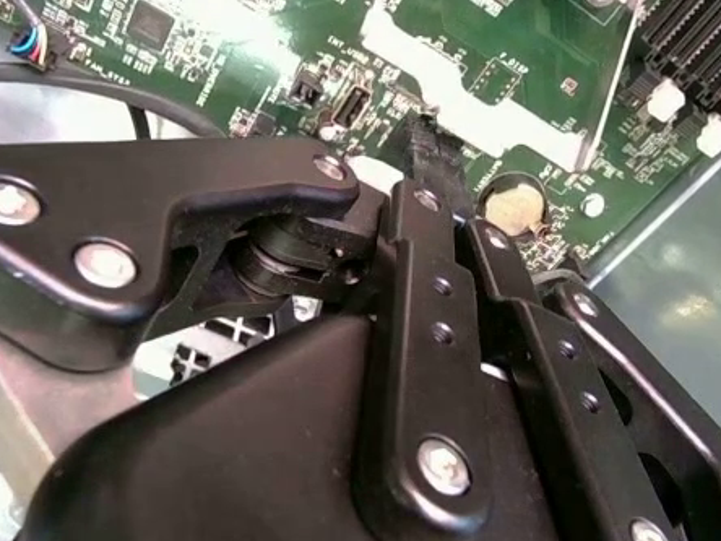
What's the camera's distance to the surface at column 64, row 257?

The surface at column 64, row 257 sits about 2.8 in away.

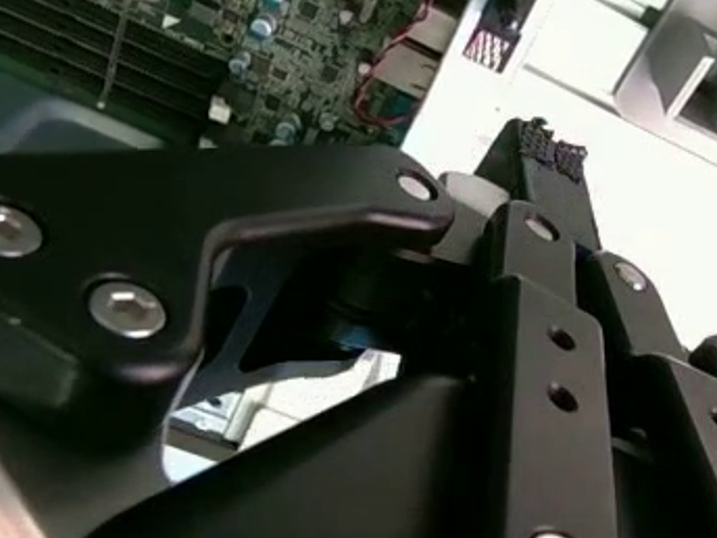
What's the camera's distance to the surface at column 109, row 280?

The surface at column 109, row 280 sits about 3.1 in away.

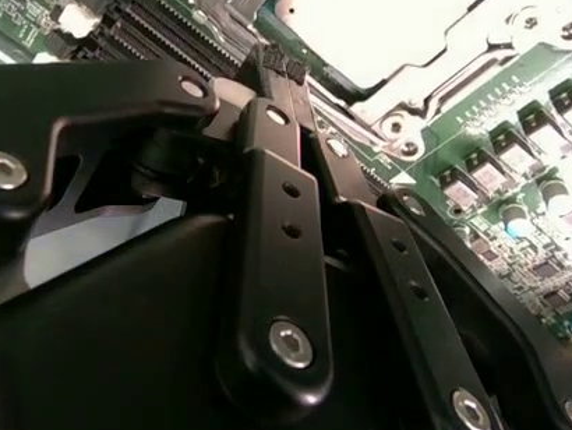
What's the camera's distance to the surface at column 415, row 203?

The surface at column 415, row 203 sits about 5.4 in away.

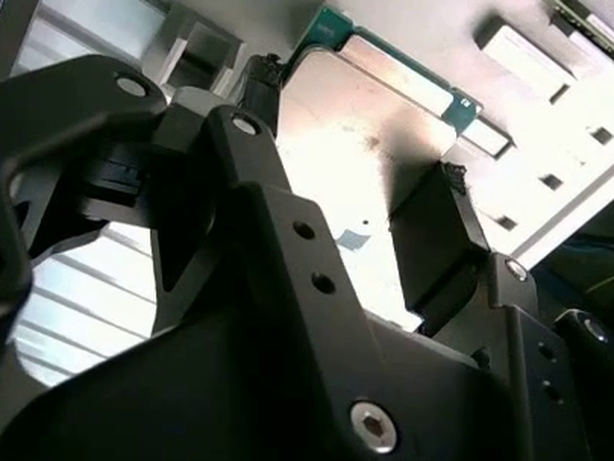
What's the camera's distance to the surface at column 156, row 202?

The surface at column 156, row 202 sits about 4.4 in away.

